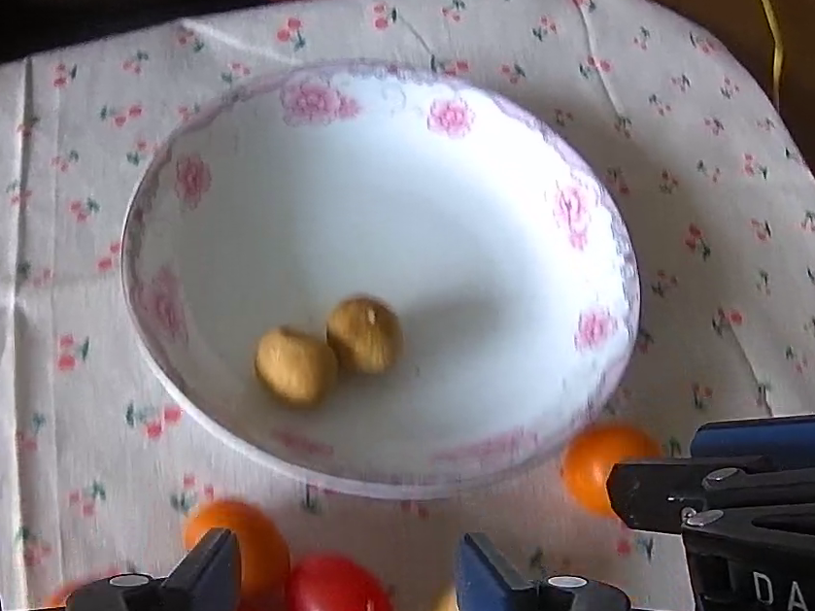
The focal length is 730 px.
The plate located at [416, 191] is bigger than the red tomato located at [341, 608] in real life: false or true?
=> true
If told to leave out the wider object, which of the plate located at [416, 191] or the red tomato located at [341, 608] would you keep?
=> the red tomato
